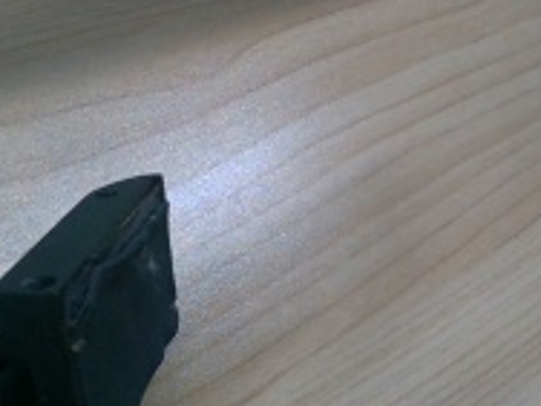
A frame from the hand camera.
Can you tell how far pixel <202, 289> is from the camera? Approx. 130 mm
Determine the distance from pixel <507, 321> to pixel <364, 352>. Approx. 40 mm
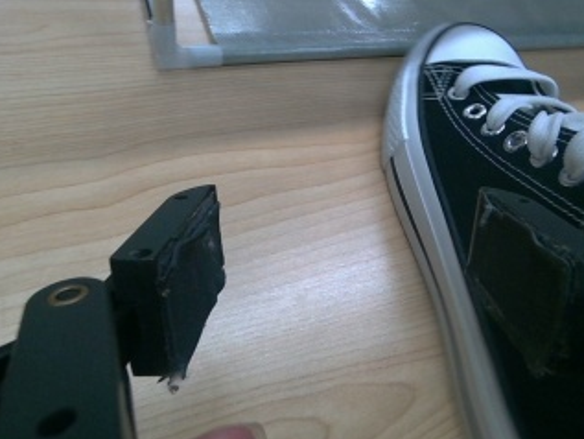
Can you tell how far pixel <214, 364> is from the camera? Approx. 145 mm
Determine the distance from pixel <290, 246> to pixel <258, 63>. Approx. 123 mm
